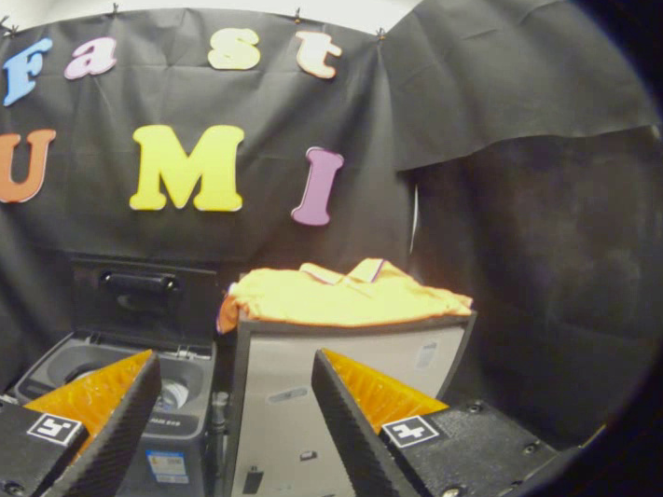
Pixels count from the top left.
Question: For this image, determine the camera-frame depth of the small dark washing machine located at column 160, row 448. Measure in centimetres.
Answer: 35.3 cm

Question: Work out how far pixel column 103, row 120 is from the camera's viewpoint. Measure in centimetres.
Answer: 66.7 cm

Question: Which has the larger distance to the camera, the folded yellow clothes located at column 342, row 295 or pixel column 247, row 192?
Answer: Pixel column 247, row 192

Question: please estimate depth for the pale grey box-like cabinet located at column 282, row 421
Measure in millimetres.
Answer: 409 mm

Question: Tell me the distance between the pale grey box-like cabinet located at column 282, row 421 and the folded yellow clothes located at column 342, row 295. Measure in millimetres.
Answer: 260 mm

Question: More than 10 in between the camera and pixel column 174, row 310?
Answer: Yep

